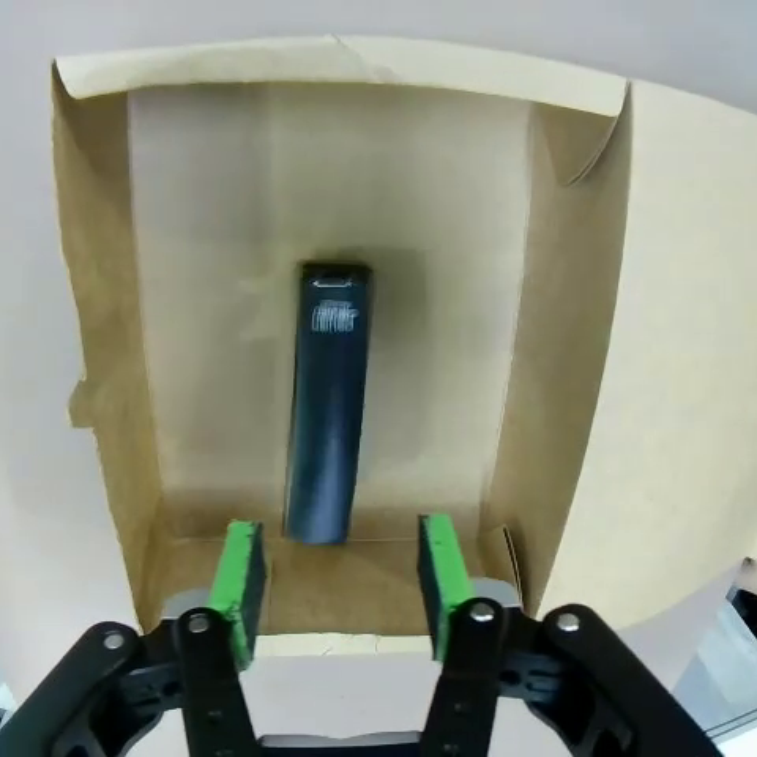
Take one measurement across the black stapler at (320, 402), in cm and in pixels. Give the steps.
True size ≈ 3.0 cm
Edge pixels: (293, 401), (363, 405)
Size in pixels = √((363 − 293)² + (405 − 401)²) = 70 px
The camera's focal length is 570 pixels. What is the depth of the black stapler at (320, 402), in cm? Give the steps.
Distance from the camera = focal length × true size / size in pixels = 570 × 3.0 / 70 = 24.4 cm
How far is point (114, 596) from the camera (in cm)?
33.4
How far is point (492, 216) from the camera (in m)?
0.247
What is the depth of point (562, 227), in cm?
21.1
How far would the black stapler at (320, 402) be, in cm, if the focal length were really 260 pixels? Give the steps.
Distance from the camera = focal length × true size / size in pixels = 260 × 3.0 / 70 = 11.1 cm
